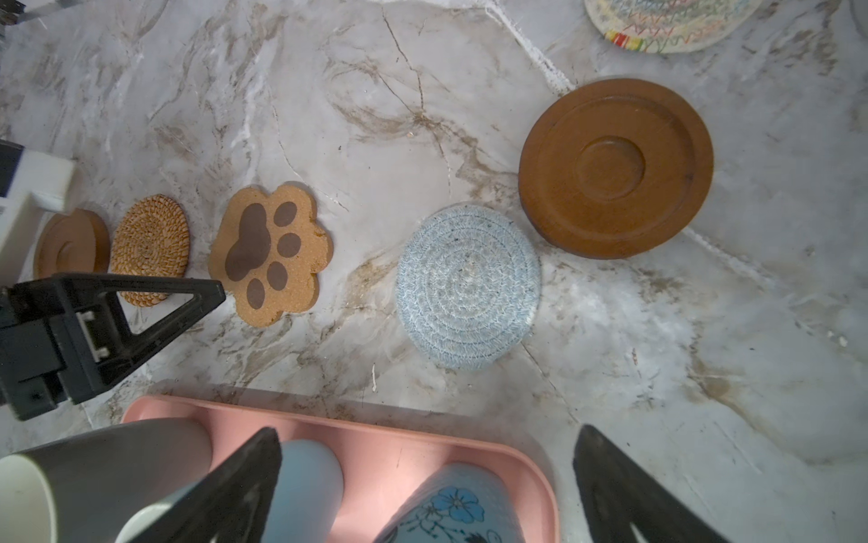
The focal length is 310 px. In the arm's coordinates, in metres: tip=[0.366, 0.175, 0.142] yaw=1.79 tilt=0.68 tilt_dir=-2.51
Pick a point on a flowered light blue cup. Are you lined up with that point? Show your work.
Flowered light blue cup: pixel (450, 508)
Spot straight below the gripper: (478, 374)
Gap right in the picture ≈ -0.002 m
Gap up in the picture ≈ -0.042 m
Picture right, in the arm's axes = (cos(yaw), sin(yaw)) = (cos(1.79), sin(1.79)) = (-0.217, 0.976)
Picture up, in the arm's axes = (-sin(yaw), cos(yaw)) = (-0.976, -0.217)
Move = gap right × picture right + gap up × picture up = -0.002 × (-0.217, 0.976) + (-0.042) × (-0.976, -0.217) = (0.041, 0.007) m
Goal = tip + move = (0.366, 0.175) + (0.041, 0.007) = (0.407, 0.182) m
Distance to move = √(0.041² + 0.007²) = 0.042 m
Lined up (within 0.02 m)? 0.042 ≥ 0.02, so no
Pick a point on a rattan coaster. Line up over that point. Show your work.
Rattan coaster: pixel (150, 249)
Spot straight below the gripper: (478, 374)
Gap right in the picture ≈ -0.324 m
Gap up in the picture ≈ 0.101 m
Picture right, in the arm's axes = (cos(yaw), sin(yaw)) = (cos(1.79), sin(1.79)) = (-0.217, 0.976)
Picture up, in the arm's axes = (-sin(yaw), cos(yaw)) = (-0.976, -0.217)
Move = gap right × picture right + gap up × picture up = -0.324 × (-0.217, 0.976) + 0.101 × (-0.976, -0.217) = (-0.028, -0.338) m
Goal = tip + move = (0.366, 0.175) + (-0.028, -0.338) = (0.338, -0.163) m
Distance to move = √((-0.028)² + (-0.338)²) = 0.339 m
Lined up before the move (within 0.02 m)? 0.339 ≥ 0.02, so no
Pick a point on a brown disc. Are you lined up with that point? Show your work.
Brown disc: pixel (615, 167)
Spot straight below the gripper: (478, 374)
Gap right in the picture ≈ 0.092 m
Gap up in the picture ≈ 0.125 m
Picture right, in the arm's axes = (cos(yaw), sin(yaw)) = (cos(1.79), sin(1.79)) = (-0.217, 0.976)
Picture up, in the arm's axes = (-sin(yaw), cos(yaw)) = (-0.976, -0.217)
Move = gap right × picture right + gap up × picture up = 0.092 × (-0.217, 0.976) + 0.125 × (-0.976, -0.217) = (-0.142, 0.063) m
Goal = tip + move = (0.366, 0.175) + (-0.142, 0.063) = (0.224, 0.238) m
Distance to move = √((-0.142)² + 0.063²) = 0.155 m
Lined up (within 0.02 m)? 0.155 ≥ 0.02, so no
